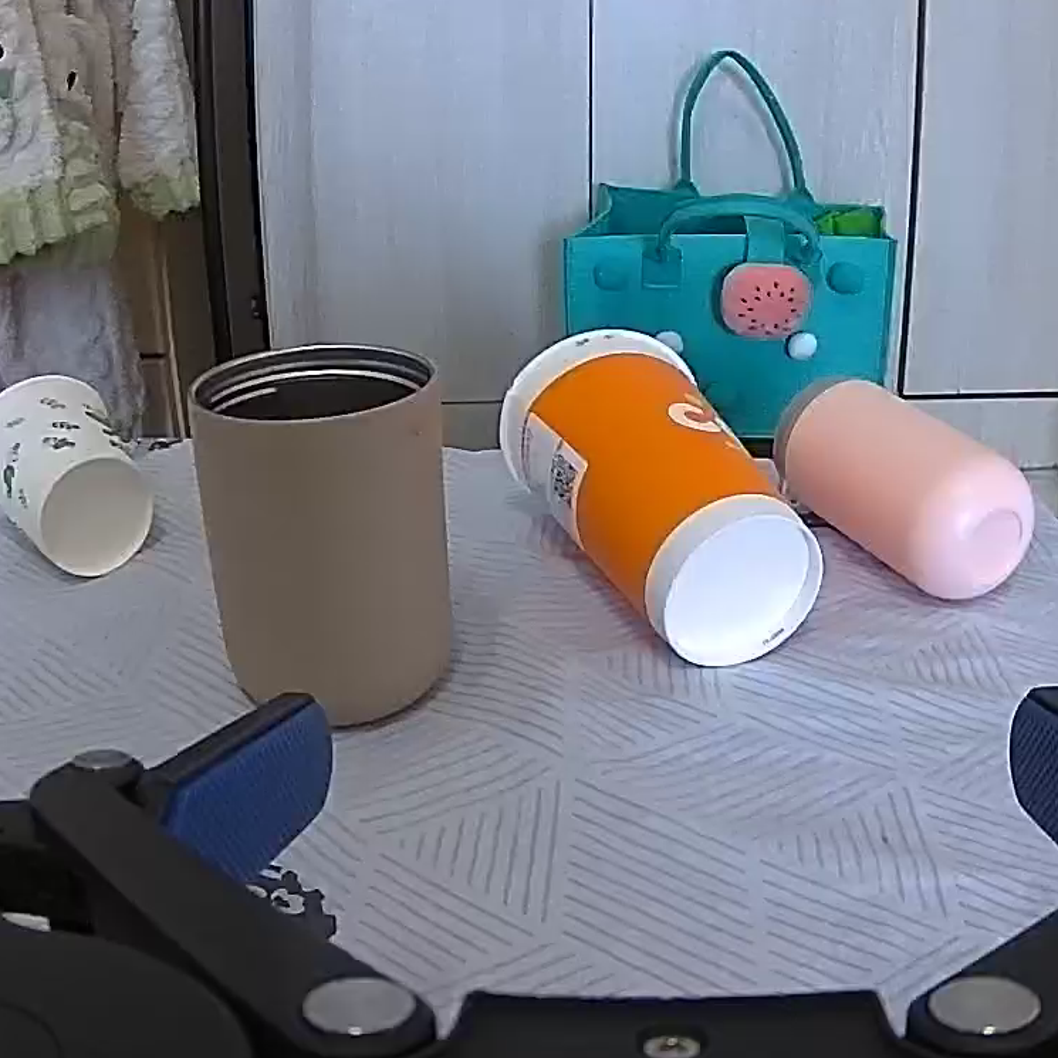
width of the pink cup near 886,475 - 6 centimeters
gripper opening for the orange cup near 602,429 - 7 centimeters
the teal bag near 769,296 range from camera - 90 centimeters
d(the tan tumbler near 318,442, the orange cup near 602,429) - 13 centimeters
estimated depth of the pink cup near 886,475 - 39 centimeters
